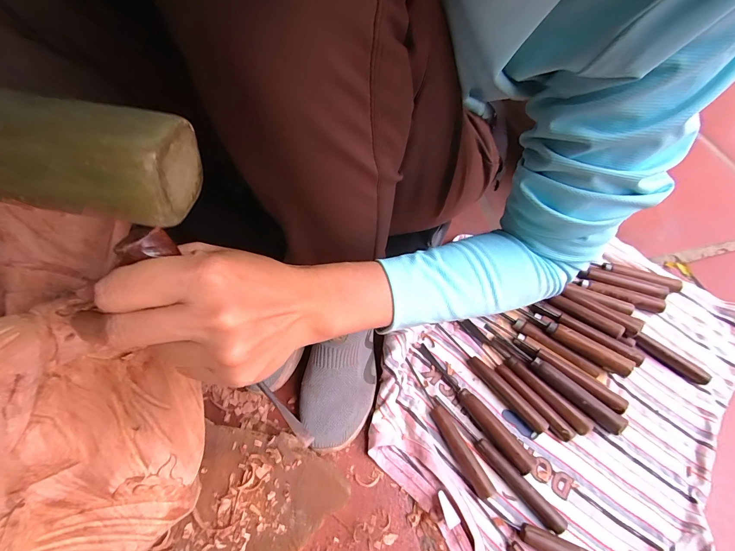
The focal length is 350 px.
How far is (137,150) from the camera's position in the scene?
11.7cm

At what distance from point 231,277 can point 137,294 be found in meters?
0.037

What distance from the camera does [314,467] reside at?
0.332 metres

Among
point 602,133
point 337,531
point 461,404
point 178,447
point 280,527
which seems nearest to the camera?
point 602,133

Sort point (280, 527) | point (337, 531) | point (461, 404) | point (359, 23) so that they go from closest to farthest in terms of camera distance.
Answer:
point (359, 23) → point (280, 527) → point (337, 531) → point (461, 404)

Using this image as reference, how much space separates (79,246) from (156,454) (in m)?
0.172

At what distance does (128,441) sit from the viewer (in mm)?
221

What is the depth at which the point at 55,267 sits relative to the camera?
9.99 inches

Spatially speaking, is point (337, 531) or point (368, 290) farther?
point (337, 531)

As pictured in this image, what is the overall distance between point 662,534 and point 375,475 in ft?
1.024

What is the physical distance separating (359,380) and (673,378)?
1.412 ft

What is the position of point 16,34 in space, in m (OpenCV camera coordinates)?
(-0.249, -0.171, 0.246)

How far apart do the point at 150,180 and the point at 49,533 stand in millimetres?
216

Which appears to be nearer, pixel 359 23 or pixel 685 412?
pixel 359 23

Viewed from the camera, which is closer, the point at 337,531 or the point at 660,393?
the point at 337,531

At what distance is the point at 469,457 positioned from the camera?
39.1 centimetres

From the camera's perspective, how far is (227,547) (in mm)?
296

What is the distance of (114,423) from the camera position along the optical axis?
0.222 metres

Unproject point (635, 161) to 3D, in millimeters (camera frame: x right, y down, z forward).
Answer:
(154, -66, 200)

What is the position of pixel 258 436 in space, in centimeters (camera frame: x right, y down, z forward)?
(-10.8, 16.0, 34.5)

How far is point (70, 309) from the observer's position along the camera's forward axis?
210 millimetres

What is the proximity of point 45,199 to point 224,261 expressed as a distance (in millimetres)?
65

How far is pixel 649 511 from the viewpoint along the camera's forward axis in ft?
1.262
